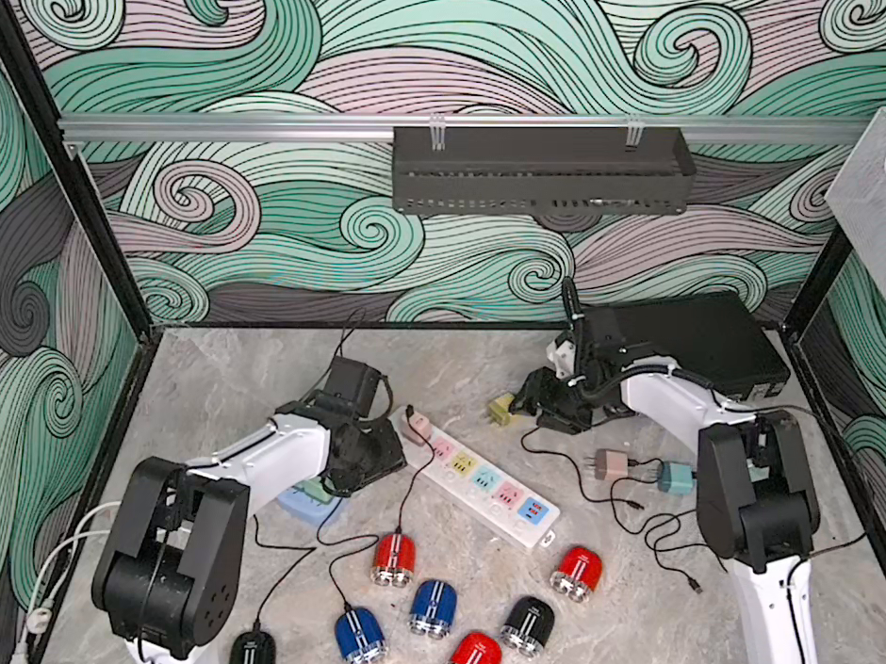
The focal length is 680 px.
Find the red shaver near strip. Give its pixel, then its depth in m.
(395, 555), 0.919 m
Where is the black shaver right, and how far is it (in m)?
(528, 622), 0.860 m
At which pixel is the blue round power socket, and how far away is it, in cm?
(301, 506), 97.2 cm
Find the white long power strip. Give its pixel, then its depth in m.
(473, 487), 0.989 m
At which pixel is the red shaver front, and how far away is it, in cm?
(477, 659), 82.9 cm
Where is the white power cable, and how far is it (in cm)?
(37, 621), 91.8 cm
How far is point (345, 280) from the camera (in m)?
1.205
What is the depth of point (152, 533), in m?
0.557
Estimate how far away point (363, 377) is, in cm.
81.5
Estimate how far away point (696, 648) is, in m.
0.870
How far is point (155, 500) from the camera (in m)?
0.526
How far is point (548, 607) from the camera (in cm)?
88.3
